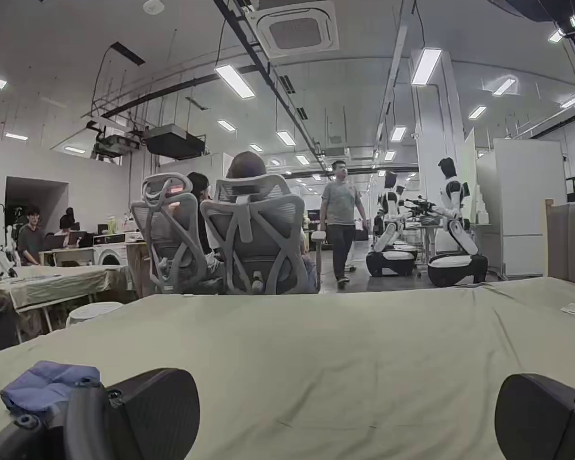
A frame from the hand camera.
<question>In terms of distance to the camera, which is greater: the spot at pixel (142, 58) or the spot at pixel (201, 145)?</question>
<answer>spot at pixel (201, 145)</answer>
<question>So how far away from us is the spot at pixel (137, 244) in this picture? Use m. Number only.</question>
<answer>2.39</answer>
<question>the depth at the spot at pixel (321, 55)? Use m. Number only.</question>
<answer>5.45</answer>
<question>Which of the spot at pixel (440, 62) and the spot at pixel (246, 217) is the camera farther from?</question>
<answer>spot at pixel (440, 62)</answer>
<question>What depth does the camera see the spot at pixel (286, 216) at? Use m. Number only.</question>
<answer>1.26</answer>
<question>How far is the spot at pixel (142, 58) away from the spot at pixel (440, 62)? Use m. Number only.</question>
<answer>6.93</answer>
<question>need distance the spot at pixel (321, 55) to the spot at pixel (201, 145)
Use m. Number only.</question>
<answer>3.86</answer>
